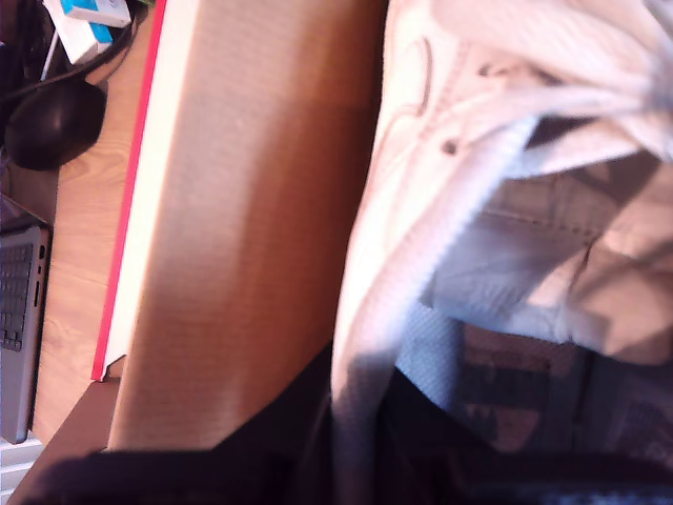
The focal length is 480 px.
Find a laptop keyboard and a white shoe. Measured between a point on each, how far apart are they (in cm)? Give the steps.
Laptop keyboard: pixel (16, 305), depth: about 52.6 cm
White shoe: pixel (442, 210), depth: about 9.5 cm
Difference in the image plane: about 38.3 cm
Depth difference = 52.6 - 9.5 = 43.1 cm
Total distance = sqrt(difference in the image plane^2 + depth difference^2) = sqrt(38.3^2 + 43.1^2) = 57.7 cm
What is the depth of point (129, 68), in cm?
43.8
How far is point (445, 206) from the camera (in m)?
0.095
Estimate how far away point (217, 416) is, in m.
0.162
